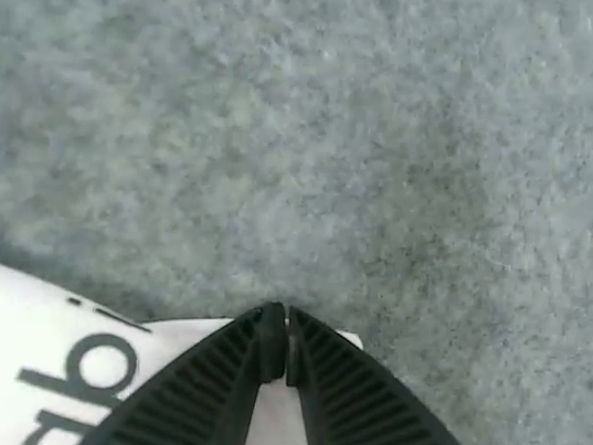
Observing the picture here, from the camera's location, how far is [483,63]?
148mm

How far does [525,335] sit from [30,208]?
0.14 m

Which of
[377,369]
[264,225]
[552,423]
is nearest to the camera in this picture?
[377,369]

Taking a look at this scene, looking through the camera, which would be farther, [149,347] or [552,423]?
[552,423]

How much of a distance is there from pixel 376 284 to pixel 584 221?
79 millimetres

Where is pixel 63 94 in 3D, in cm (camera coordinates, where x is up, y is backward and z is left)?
(2.7, -11.0, 5.0)

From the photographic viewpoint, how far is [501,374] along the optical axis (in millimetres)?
144

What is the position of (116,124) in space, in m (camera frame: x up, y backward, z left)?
(0.022, -0.113, 0.040)

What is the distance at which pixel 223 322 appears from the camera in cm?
11.7

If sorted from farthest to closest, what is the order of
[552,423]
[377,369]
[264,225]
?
[552,423], [264,225], [377,369]

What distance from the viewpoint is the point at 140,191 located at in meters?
0.11

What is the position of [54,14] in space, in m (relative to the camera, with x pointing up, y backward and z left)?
(0.044, -0.110, 0.051)

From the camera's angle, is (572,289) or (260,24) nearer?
(260,24)

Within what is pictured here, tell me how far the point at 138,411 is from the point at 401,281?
0.246 ft

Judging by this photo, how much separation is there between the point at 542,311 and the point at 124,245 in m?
0.12

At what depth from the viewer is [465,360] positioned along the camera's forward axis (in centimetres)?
14.0

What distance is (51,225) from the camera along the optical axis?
0.11 meters

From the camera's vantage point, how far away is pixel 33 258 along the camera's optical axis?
0.347 ft

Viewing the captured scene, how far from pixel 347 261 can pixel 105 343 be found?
6.1cm

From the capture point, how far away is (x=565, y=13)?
161 mm

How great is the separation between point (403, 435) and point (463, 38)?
0.11 meters

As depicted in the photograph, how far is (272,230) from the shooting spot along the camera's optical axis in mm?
123
